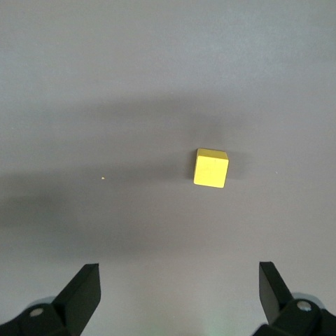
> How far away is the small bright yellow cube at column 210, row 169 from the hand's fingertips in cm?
Roughly 27.5 cm
